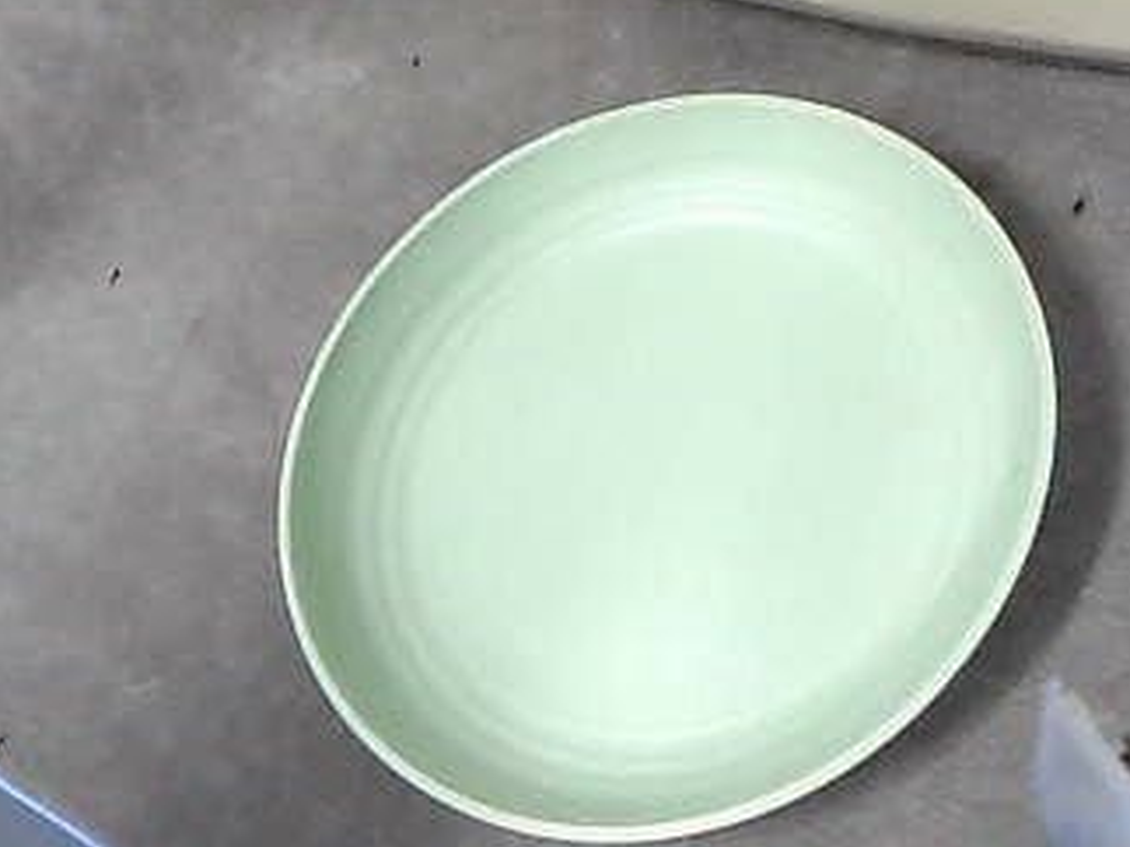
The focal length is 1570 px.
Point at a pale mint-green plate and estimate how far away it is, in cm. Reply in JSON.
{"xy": [421, 498], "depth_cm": 42.7}
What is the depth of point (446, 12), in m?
0.51
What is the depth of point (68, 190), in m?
0.55
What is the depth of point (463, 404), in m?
0.43
